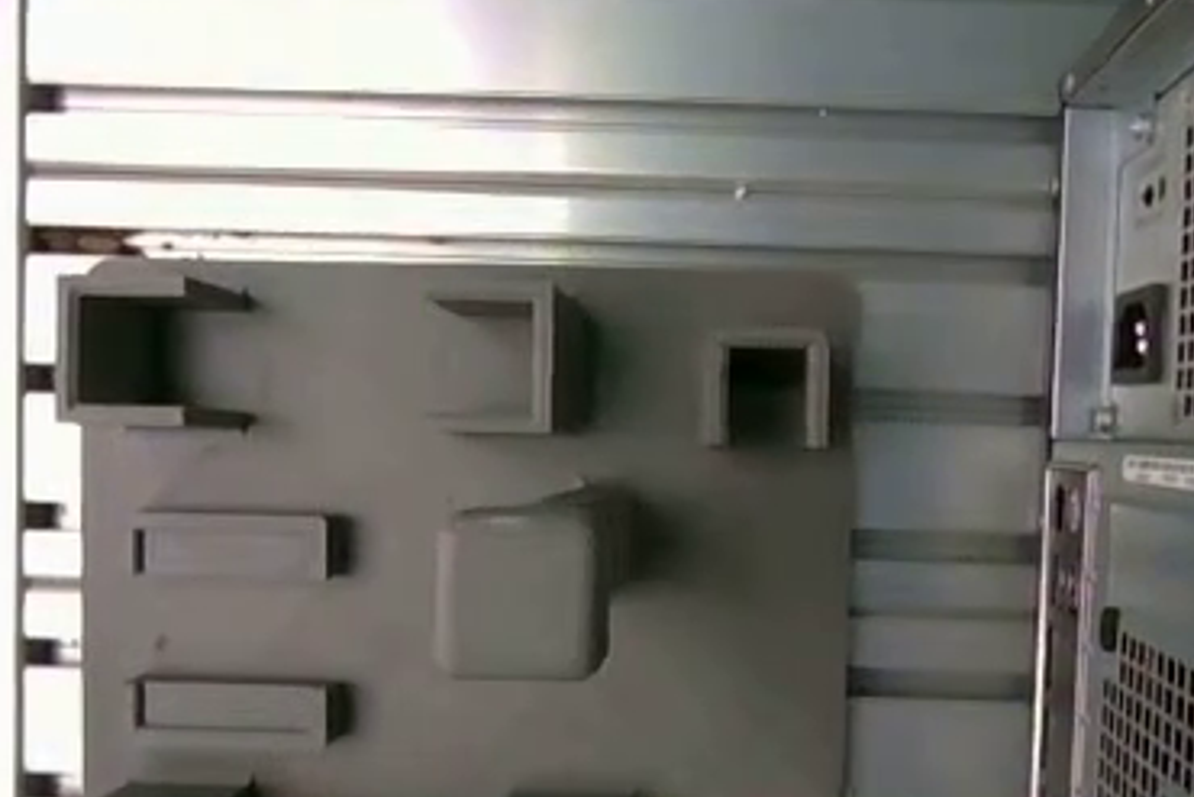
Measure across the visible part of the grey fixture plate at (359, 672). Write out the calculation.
Real size ≈ 21.5 cm
Edge pixels: (88, 590), (847, 590)
Size in pixels = 847 - 88 = 759 px
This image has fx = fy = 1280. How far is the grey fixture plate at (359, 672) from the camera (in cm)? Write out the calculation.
Depth = focal length × real size / size in pixels = 1280 × 21.5 / 759 = 36.3 cm
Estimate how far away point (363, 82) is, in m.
0.361
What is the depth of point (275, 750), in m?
0.363
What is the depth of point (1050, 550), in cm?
34.8
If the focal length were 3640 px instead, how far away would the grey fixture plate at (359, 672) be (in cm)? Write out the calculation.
Depth = focal length × real size / size in pixels = 3640 × 21.5 / 759 = 103.1 cm
